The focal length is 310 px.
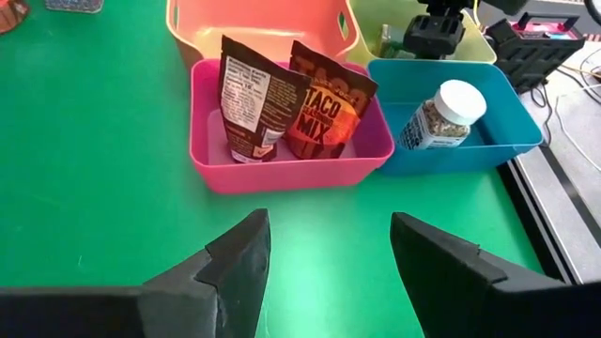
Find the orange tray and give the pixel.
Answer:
(258, 23)

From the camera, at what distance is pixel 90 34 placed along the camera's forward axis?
380mm

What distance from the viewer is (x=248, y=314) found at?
80 mm

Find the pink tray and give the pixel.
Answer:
(287, 155)

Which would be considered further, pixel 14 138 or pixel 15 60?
pixel 15 60

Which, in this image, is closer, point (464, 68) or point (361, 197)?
point (361, 197)

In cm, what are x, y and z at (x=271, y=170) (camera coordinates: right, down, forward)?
(-2.9, -0.1, 26.4)

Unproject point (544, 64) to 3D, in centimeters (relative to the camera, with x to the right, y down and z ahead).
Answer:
(133.5, -59.9, 168.8)

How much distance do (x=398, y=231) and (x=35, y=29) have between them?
489 millimetres

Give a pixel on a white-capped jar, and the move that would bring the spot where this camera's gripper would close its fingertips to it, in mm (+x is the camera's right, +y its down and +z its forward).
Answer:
(442, 115), offset (115, -70, 170)

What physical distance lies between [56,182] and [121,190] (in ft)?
0.189

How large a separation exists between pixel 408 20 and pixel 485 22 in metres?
2.375

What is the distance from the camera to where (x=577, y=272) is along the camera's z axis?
312 mm

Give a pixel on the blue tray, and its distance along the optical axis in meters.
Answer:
(508,127), 0.370 meters

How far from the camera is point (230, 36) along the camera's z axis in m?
0.419

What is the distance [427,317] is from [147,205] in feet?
0.898

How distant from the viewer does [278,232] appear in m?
0.295

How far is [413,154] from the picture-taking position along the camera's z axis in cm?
30.9

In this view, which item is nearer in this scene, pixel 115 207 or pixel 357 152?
pixel 115 207

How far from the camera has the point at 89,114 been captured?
0.323 meters

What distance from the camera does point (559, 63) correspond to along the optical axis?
1.710m
